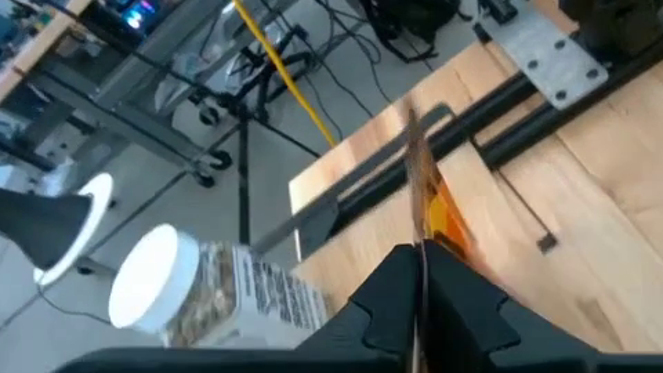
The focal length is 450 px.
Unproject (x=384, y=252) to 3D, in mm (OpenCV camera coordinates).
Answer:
(30, 36, 248)

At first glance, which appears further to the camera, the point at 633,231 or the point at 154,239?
the point at 633,231

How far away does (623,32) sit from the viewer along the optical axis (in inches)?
12.79

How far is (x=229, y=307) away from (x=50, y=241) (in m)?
1.51

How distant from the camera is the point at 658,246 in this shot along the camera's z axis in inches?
11.11

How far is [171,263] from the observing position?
187mm

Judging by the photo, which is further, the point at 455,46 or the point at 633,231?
the point at 455,46

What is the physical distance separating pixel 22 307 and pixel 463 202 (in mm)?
3951

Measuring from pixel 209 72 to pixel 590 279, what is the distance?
82.70 inches

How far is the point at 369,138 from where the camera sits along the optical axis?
549 mm

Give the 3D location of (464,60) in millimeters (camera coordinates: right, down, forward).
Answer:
(155, -146, 503)

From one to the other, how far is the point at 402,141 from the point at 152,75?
1953 mm

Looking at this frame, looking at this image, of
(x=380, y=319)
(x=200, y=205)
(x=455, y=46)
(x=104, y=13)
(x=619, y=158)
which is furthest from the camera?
(x=200, y=205)

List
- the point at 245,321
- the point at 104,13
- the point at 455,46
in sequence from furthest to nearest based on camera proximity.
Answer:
the point at 104,13, the point at 455,46, the point at 245,321

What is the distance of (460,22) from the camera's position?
1.79m

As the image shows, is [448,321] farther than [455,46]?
No

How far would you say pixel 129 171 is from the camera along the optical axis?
11.678ft

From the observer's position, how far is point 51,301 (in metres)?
3.21

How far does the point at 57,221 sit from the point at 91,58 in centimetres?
102.0

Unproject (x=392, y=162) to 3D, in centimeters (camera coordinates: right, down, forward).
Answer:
(6.7, -2.6, 47.6)

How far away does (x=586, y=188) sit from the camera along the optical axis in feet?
1.10

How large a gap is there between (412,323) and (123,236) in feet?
10.70

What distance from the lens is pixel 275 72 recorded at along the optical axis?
2.54 metres
